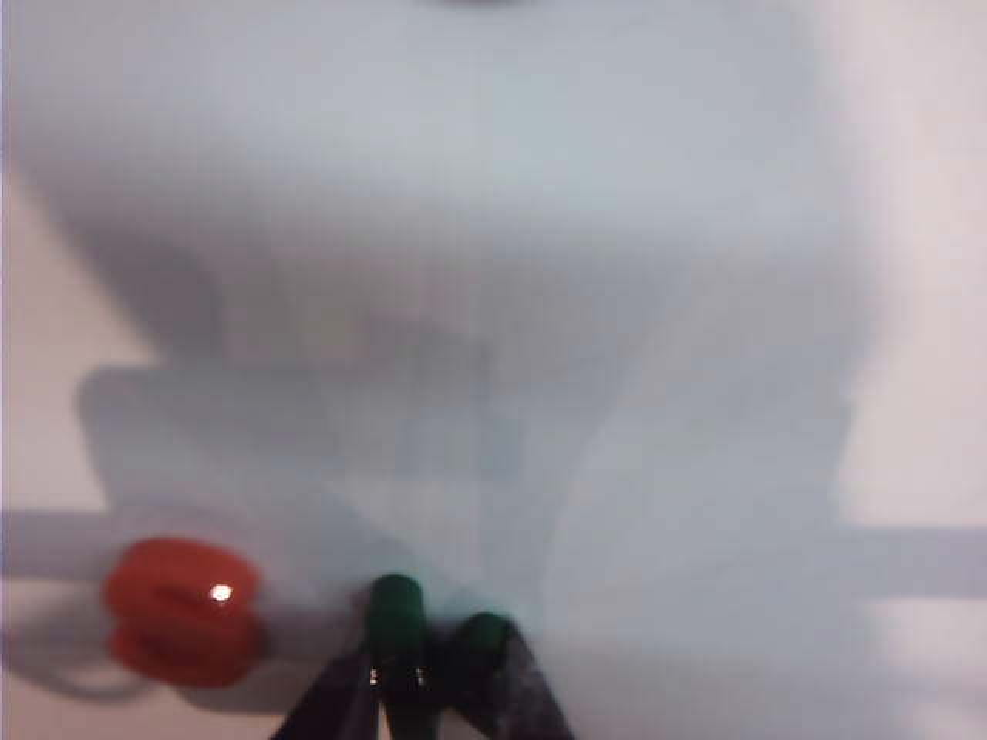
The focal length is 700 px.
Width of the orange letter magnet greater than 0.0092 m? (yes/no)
Yes
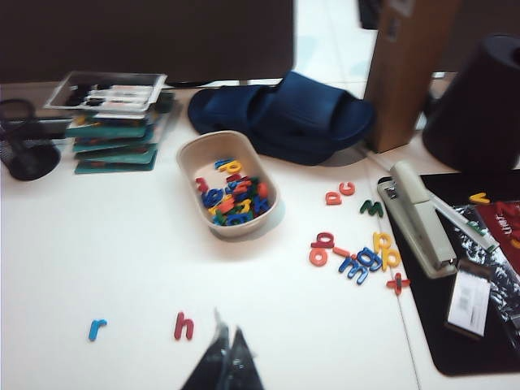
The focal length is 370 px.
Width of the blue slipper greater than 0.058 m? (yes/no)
Yes
